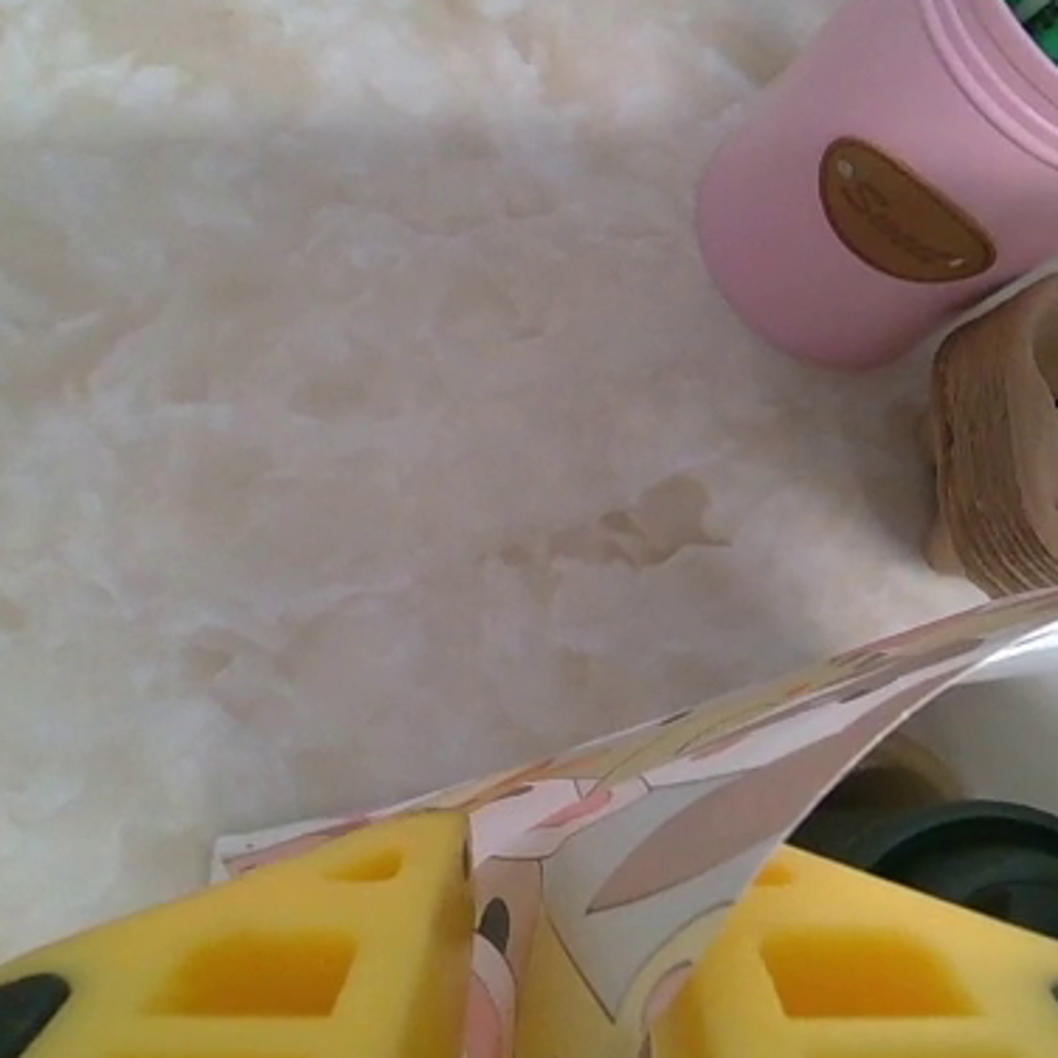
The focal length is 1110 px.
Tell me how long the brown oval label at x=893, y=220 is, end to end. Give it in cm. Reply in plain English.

Lengthwise, the brown oval label at x=893, y=220 comes in at around 5.5 centimeters.

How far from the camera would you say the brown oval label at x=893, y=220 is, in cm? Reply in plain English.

Relative to the camera, the brown oval label at x=893, y=220 sits at a depth of 31.8 centimeters.

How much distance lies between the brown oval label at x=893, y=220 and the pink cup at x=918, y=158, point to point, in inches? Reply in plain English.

The direct distance between the brown oval label at x=893, y=220 and the pink cup at x=918, y=158 works out to 0.9 inches.

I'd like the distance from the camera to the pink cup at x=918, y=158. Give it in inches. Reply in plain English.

The camera is separated from the pink cup at x=918, y=158 by 11.8 inches.

